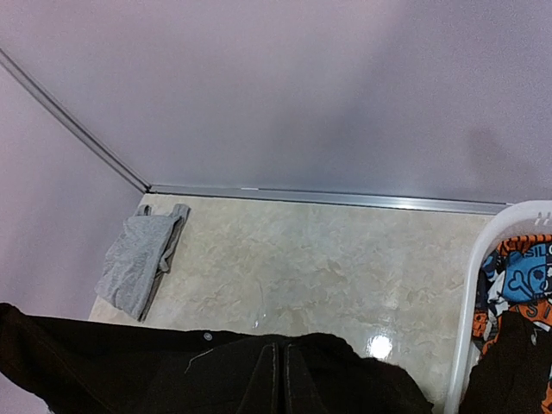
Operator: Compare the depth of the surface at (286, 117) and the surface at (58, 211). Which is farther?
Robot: The surface at (58, 211).
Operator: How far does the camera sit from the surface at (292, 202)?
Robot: 0.553 meters.
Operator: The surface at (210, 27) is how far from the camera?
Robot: 0.297 meters.
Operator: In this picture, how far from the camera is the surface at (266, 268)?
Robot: 0.501 meters.
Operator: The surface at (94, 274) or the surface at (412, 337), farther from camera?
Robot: The surface at (94, 274).
